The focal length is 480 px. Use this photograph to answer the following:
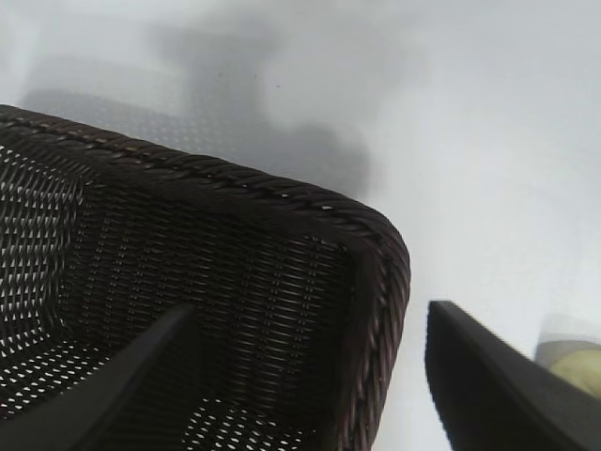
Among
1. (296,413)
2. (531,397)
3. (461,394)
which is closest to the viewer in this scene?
(531,397)

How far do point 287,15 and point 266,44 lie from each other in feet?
0.081

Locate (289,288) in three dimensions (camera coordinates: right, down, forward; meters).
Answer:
(-0.009, 0.049, 0.317)

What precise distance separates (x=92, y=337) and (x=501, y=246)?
0.288m

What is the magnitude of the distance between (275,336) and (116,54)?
0.788ft

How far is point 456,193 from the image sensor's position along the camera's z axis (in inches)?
11.77

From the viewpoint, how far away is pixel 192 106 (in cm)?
34.6

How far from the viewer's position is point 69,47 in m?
0.376

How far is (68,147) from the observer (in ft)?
0.881

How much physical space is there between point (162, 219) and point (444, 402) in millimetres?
271

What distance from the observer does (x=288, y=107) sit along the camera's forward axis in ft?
1.080

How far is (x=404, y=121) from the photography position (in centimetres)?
31.0

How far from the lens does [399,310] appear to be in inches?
8.23

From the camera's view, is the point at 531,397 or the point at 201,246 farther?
the point at 201,246

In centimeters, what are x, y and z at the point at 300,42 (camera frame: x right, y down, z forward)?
(-0.2, -11.8, 33.1)

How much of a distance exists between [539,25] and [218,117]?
0.703 ft

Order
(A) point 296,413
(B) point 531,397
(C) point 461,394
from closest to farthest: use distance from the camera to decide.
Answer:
(B) point 531,397 < (C) point 461,394 < (A) point 296,413

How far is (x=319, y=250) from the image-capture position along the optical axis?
0.314 metres

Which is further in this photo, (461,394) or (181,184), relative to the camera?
(181,184)

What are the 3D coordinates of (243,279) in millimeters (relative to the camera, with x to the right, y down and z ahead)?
(-40, 44, 325)

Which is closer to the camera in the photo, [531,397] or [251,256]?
[531,397]

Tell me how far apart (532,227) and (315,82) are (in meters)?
0.165

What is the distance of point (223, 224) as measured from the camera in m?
0.332
